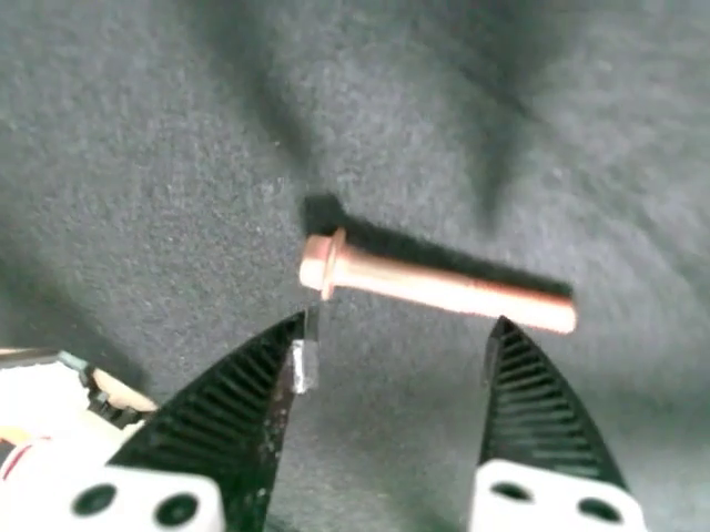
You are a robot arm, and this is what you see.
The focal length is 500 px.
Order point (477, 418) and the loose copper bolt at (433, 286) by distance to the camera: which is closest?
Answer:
loose copper bolt at (433, 286)
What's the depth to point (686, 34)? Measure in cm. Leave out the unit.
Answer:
9.2
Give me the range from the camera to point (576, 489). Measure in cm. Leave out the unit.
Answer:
7.9
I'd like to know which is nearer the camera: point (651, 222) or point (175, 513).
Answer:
point (175, 513)
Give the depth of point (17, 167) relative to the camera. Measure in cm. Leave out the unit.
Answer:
16.3
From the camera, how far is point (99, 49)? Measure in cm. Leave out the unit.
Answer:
12.5
